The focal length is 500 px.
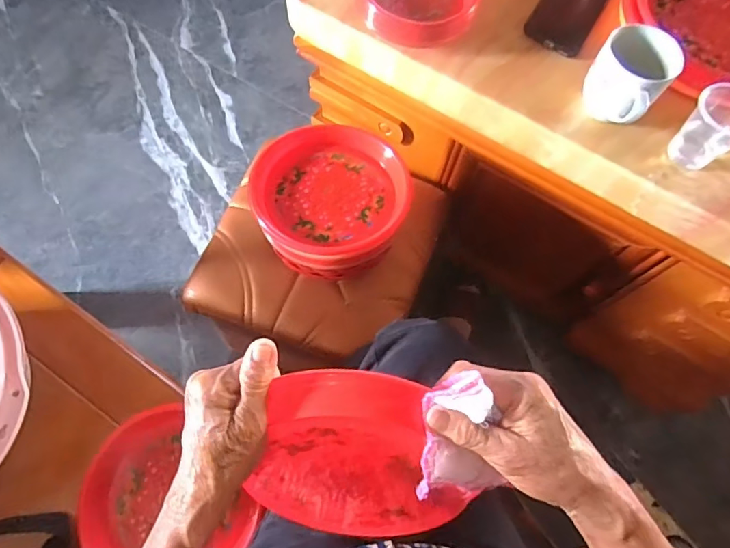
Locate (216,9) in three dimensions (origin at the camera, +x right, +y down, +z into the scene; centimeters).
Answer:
(-42.2, -74.6, 141.0)

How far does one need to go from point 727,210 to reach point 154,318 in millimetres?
983

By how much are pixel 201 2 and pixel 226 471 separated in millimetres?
1481

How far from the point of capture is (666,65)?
533 millimetres

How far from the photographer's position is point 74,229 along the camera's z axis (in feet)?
3.68

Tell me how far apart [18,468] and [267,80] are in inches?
41.83

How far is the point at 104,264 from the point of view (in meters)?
1.08

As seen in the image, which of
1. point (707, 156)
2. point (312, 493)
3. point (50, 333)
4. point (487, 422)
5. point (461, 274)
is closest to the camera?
point (487, 422)

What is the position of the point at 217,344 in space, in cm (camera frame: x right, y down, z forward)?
(-30.8, 14.9, 103.5)

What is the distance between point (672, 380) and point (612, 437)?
0.17 meters

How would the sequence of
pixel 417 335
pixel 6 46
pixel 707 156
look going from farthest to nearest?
1. pixel 6 46
2. pixel 707 156
3. pixel 417 335

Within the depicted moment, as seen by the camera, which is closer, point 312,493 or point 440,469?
point 440,469

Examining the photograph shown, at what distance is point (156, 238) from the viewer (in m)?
1.12

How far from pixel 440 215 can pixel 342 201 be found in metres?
0.24

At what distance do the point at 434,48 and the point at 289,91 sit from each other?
2.615 feet

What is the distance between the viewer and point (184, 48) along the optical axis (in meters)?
1.35

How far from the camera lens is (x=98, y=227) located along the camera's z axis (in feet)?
3.69

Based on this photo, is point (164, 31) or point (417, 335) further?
point (164, 31)

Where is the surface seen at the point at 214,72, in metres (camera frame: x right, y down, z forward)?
(-0.400, -0.534, 1.323)

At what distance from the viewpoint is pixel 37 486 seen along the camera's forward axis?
23.23 inches

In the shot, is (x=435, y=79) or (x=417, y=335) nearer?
(x=417, y=335)

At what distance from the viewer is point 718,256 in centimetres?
58.0

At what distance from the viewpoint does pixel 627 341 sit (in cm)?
99.6
